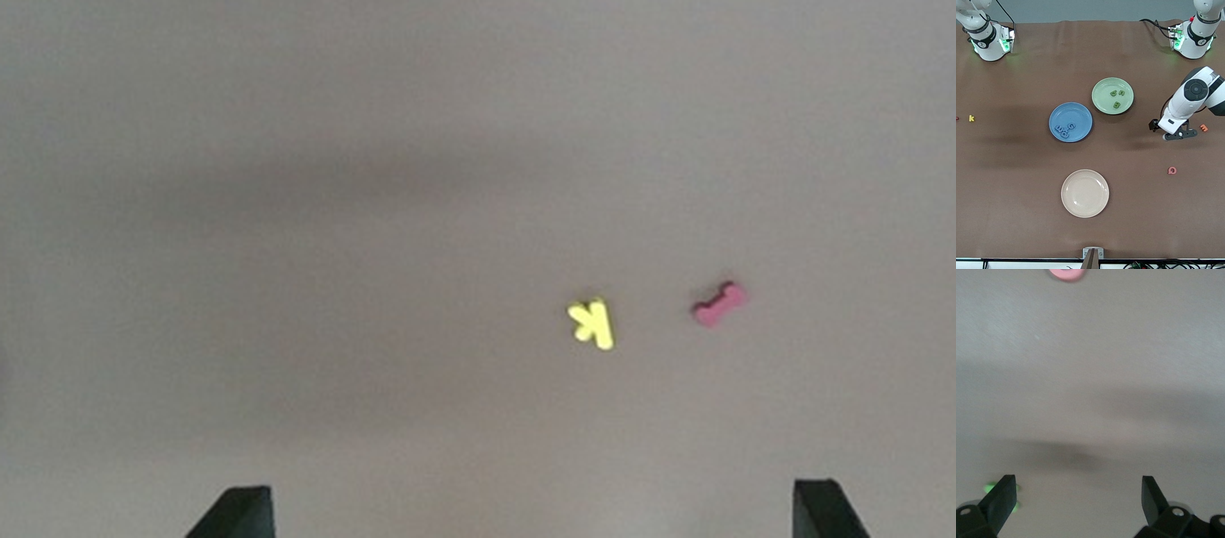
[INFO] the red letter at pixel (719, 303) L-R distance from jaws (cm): 9.4 to the right
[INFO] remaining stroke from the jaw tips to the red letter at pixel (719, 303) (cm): 38.7
